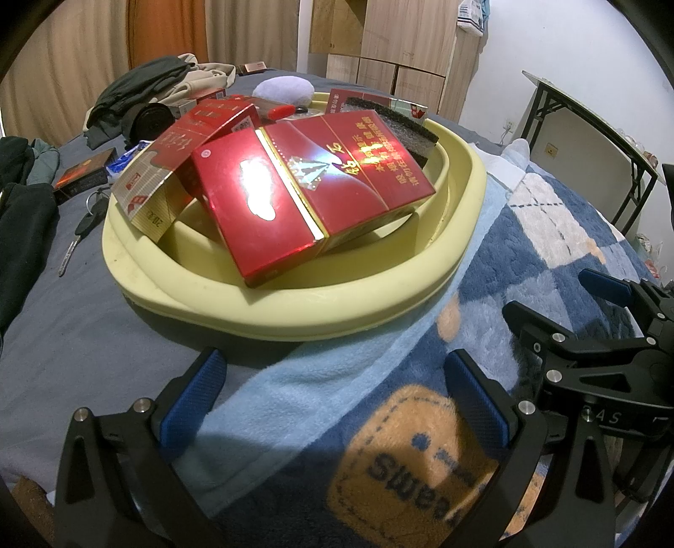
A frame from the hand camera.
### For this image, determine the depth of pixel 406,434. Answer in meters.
0.083 m

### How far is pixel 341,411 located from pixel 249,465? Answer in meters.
0.038 m

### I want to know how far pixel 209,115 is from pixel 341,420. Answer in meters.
0.158 m

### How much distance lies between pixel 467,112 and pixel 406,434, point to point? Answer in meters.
2.210 m

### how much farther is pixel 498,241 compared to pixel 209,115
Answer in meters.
0.041 m

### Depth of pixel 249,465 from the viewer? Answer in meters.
0.066 m

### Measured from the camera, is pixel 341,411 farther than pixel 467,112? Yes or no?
no

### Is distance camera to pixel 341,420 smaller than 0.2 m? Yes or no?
yes

